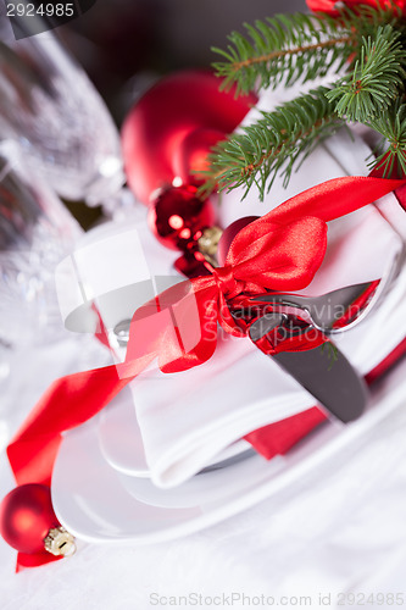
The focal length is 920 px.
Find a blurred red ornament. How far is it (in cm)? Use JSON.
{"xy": [177, 129], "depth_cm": 76.9}
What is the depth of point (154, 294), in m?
0.533
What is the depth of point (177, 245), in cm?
61.6
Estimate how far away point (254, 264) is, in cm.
50.7
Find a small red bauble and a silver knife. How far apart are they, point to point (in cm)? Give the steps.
Small red bauble: pixel (179, 217), depth ≈ 60.9 cm
Silver knife: pixel (322, 376), depth ≈ 50.2 cm
Offset in the image plane ≈ 12.6 cm
Depth offset = 60.9 − 50.2 = 10.7 cm
Straight-line distance = √(offset in the image plane² + depth offset²) = √(12.6² + 10.7²) = 16.5 cm
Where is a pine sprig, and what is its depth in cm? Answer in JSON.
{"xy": [295, 48], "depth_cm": 55.7}
